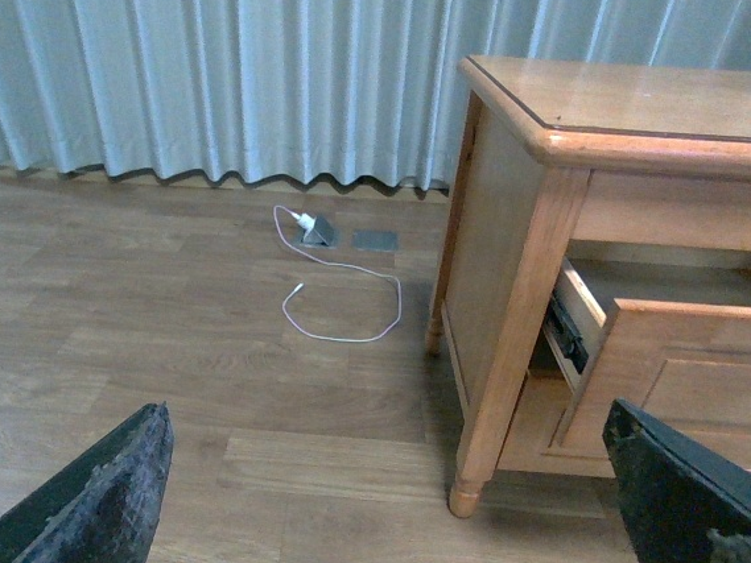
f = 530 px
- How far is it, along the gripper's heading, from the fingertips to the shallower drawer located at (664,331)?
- Looks like 0.238 metres.
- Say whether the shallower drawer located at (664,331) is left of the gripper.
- Nope.
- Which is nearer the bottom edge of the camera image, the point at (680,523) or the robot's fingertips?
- The point at (680,523) is closer to the bottom edge than the robot's fingertips.
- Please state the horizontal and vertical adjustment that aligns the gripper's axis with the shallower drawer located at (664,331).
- The gripper should go 0.229 metres right and 0.123 metres down.
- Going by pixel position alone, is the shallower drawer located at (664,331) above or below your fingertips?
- In the image, the shallower drawer located at (664,331) is above the fingertips.
